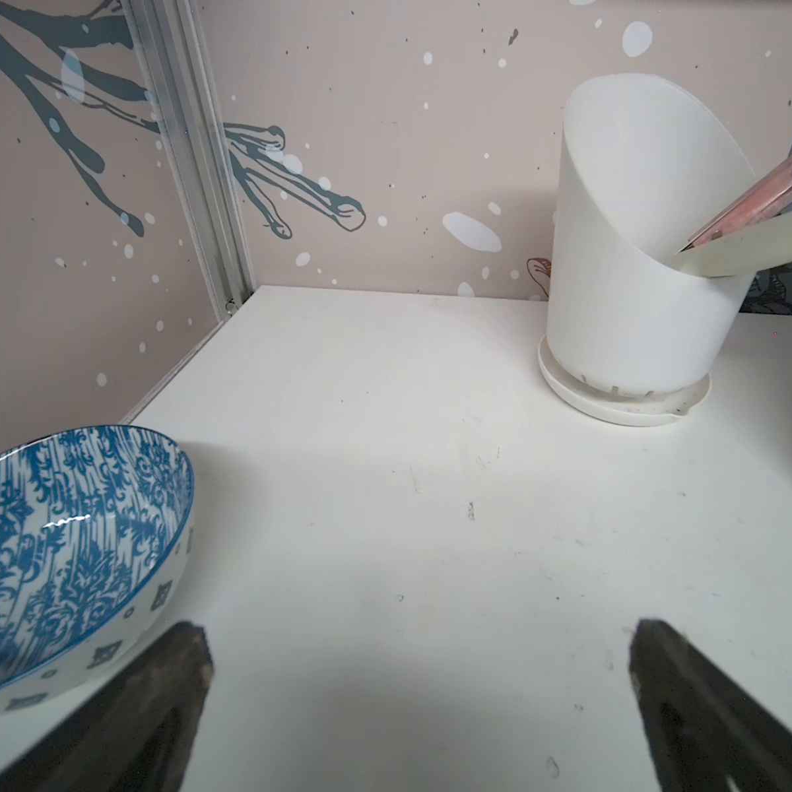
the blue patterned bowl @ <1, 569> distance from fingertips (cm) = 22
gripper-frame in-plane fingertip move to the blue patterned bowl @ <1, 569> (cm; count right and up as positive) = [-19, -7]
